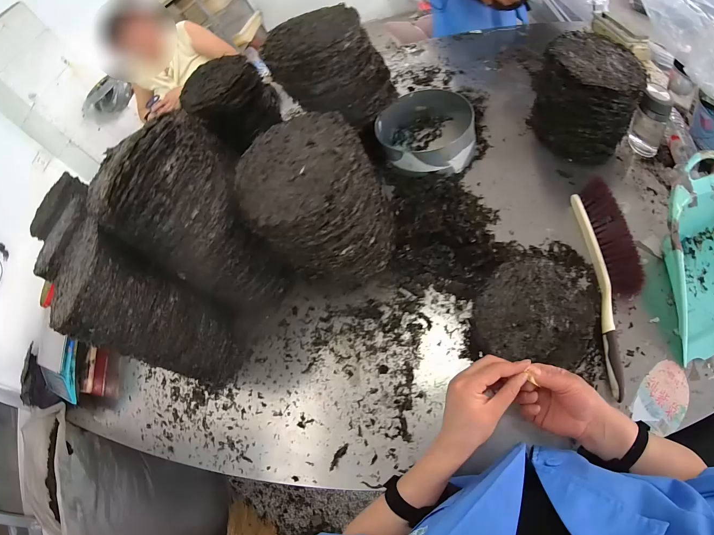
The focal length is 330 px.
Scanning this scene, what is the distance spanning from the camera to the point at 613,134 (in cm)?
45.0

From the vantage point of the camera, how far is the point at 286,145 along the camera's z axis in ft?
1.562

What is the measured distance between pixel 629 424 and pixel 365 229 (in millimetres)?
450

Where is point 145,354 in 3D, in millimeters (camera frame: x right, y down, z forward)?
(-398, 162, 520)

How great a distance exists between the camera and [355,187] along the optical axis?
441 mm

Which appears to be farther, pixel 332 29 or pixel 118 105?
pixel 118 105

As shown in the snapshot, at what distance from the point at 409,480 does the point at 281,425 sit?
30.3 cm

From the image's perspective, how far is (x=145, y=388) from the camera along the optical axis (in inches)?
28.32

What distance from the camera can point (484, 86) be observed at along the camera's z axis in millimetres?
730

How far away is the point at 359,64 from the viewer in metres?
0.553

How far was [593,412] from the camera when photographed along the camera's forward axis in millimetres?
269

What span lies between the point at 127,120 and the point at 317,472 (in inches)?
77.73

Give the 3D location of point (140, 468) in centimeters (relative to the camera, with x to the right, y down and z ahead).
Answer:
(-82.8, 76.0, 89.2)

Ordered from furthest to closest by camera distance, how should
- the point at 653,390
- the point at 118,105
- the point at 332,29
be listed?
the point at 118,105 → the point at 332,29 → the point at 653,390

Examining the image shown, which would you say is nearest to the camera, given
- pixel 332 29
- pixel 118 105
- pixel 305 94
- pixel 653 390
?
pixel 653 390

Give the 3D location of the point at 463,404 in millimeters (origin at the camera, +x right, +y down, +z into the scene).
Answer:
(109, 140, 310)

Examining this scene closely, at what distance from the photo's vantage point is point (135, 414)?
695mm

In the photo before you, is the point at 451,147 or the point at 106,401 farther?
the point at 106,401

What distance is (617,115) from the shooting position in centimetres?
40.3

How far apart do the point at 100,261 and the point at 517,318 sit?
2.098 ft

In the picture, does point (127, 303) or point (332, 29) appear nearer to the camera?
point (127, 303)

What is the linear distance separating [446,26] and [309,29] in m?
0.630

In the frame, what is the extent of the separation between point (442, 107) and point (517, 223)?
1.194 ft
